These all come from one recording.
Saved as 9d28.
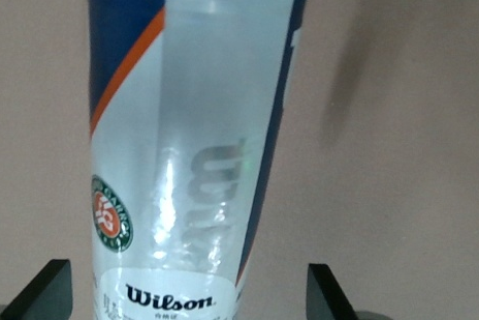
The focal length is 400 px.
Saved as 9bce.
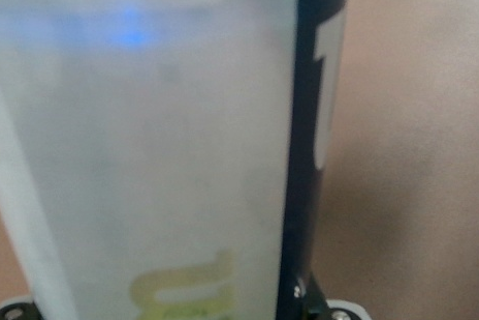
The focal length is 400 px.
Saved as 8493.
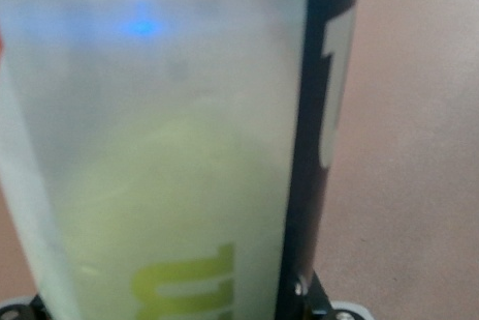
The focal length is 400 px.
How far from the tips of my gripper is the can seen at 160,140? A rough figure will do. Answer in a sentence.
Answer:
Distance is 114 mm.
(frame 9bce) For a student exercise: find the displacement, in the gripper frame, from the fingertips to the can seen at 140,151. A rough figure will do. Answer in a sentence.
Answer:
The move is 2 mm to the left, 68 mm up and 92 mm back.
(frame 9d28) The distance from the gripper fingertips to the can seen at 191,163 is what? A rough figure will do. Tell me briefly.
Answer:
Around 66 mm, I'd say.
